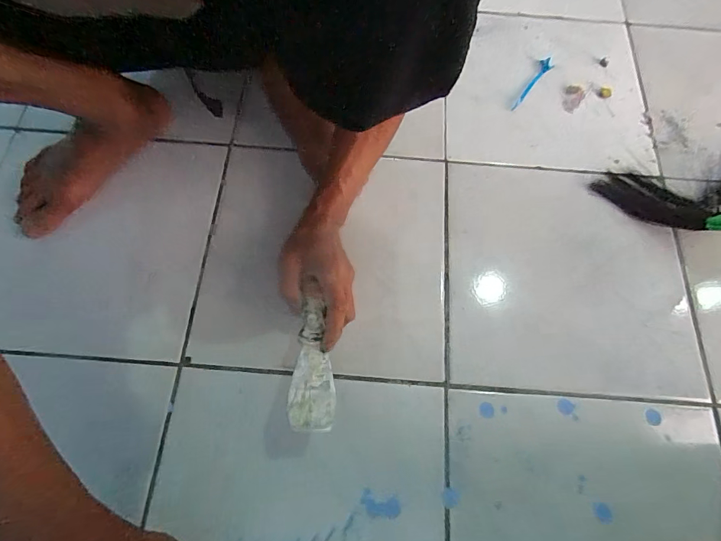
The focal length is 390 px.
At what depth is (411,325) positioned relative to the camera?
1.535 ft

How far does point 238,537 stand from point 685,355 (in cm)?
54.1

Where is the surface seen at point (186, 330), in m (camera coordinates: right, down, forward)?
(-0.205, 0.071, 0.460)

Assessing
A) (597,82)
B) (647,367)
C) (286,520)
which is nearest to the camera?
(286,520)

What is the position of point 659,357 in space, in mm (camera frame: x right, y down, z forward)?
(353, 102, 460)

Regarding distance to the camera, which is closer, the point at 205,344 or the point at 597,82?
the point at 205,344

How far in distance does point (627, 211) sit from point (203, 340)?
57.3cm

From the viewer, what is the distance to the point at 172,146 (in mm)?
539

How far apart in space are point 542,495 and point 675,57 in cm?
77.1

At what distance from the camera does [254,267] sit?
49.3 centimetres

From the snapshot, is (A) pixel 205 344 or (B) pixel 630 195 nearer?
(A) pixel 205 344

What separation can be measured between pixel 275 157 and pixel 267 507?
1.391 ft

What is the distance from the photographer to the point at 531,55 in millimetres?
621

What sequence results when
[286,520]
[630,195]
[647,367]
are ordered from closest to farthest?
[286,520] < [647,367] < [630,195]

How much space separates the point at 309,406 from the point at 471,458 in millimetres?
189

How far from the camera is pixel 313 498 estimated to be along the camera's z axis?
39.9 cm

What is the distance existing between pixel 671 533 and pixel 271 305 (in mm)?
480

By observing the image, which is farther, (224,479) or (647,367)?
(647,367)

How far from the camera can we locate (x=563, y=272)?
1.601 ft

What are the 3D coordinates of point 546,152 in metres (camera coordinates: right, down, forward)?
(0.270, -0.172, 0.567)

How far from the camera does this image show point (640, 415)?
1.443 feet

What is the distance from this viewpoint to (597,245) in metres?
0.496

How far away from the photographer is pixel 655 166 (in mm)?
550
